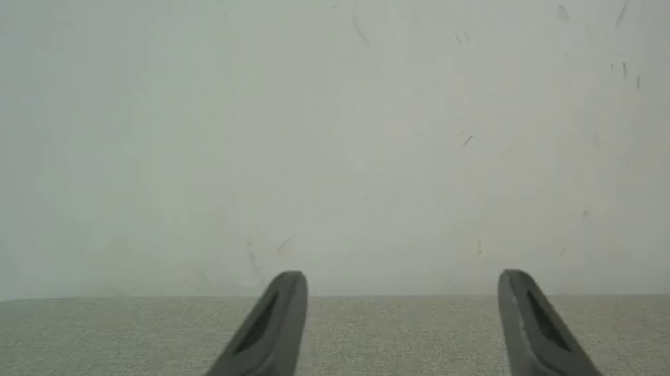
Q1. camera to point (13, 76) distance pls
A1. The camera is 20.9 in from point (13, 76).

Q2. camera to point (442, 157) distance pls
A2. The camera is 20.9 in from point (442, 157).

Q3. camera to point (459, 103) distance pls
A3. The camera is 20.1 in from point (459, 103).

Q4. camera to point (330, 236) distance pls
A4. The camera is 22.5 in from point (330, 236).

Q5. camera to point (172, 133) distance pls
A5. The camera is 21.3 in from point (172, 133).

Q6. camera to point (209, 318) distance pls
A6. The camera is 16.4 in from point (209, 318).

